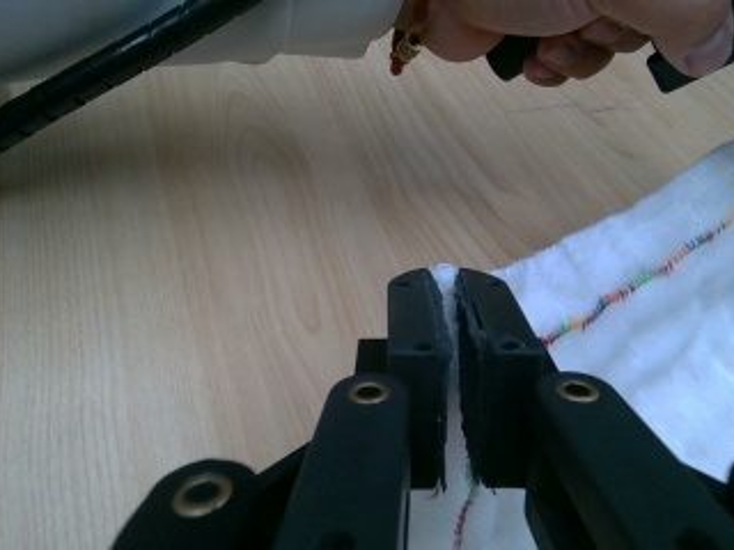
the surface at (198, 301) compared to the surface at (560, 388), nearer: surface at (560, 388)
camera proximity the surface at (395, 145) vs the surface at (583, 101): surface at (395, 145)
direct distance the surface at (395, 145)–the surface at (198, 301) (cm): 13.7
camera range to the surface at (381, 49) (cm): 33.0
farther from lens, the surface at (517, 129) or the surface at (3, 429): surface at (517, 129)
